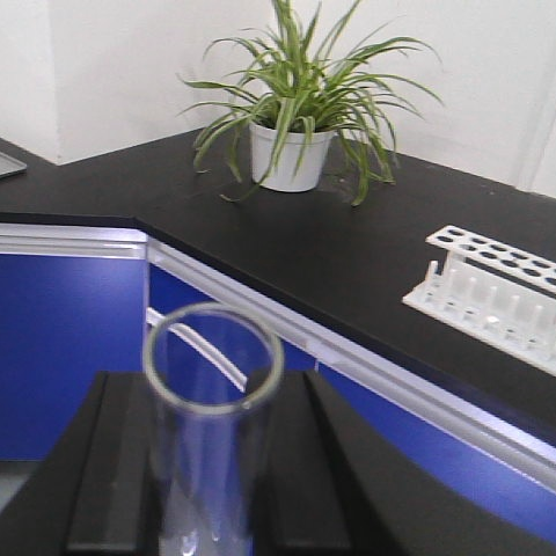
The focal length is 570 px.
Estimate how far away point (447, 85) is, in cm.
129.1
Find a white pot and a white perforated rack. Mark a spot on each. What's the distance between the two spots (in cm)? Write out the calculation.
White pot: at (280, 180), depth ≈ 114.4 cm
White perforated rack: at (510, 306), depth ≈ 76.1 cm
Gap across the image ≈ 33.3 cm
Depth gap = 114.4 - 76.1 = 38.3 cm
Total distance = sqrt(gap across the image^2 + depth gap^2) = sqrt(33.3^2 + 38.3^2) = 50.8 cm
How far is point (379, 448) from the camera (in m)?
0.085
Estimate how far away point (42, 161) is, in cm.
122.8
